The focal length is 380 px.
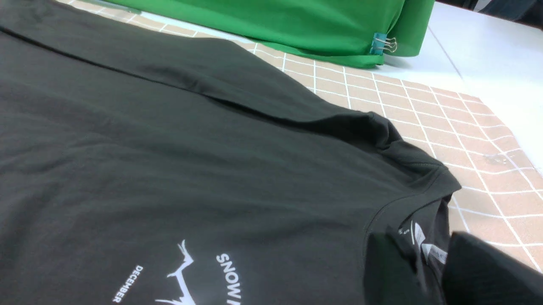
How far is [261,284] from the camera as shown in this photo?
26.9 cm

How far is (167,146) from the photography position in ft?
1.201

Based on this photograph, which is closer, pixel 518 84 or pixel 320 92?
pixel 320 92

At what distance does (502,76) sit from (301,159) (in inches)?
23.84

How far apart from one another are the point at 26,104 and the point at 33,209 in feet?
0.472

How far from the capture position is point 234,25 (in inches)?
24.81

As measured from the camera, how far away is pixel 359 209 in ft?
1.157

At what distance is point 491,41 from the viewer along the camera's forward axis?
101.2cm

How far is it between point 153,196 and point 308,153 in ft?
0.549

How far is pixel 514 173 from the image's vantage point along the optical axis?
469 millimetres

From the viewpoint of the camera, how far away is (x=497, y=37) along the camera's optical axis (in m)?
1.081

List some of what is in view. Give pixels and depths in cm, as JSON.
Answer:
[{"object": "collar", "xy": [407, 207], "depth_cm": 36.2}]

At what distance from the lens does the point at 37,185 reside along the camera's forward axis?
29.4 cm

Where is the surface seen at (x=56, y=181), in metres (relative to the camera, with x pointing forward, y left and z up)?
(0.301, 0.174, -0.017)

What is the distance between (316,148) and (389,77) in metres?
0.287

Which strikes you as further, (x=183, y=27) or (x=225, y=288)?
(x=183, y=27)

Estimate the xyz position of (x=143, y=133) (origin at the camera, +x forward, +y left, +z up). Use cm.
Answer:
(37.2, 13.1, 2.5)

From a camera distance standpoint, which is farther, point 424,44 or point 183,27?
point 424,44
